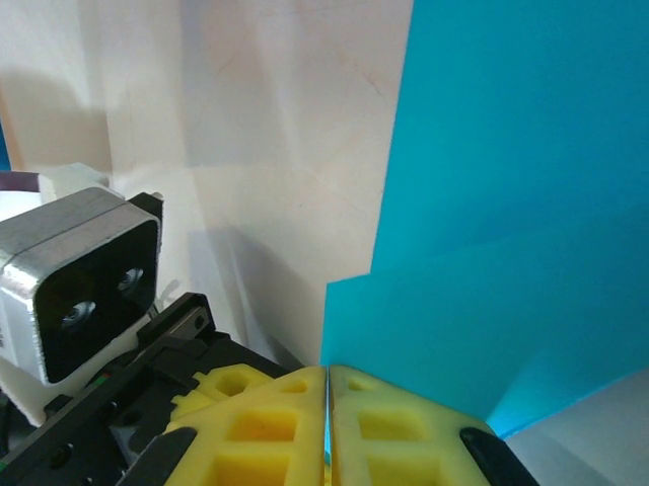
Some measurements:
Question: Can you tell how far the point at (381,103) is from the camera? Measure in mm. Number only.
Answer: 103

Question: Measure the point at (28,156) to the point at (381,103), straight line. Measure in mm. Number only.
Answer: 643

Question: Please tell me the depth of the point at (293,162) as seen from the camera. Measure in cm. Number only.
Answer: 14.5

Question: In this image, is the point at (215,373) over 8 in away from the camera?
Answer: nope

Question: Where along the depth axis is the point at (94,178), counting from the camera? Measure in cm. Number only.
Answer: 13.0

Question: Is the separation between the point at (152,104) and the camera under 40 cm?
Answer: yep

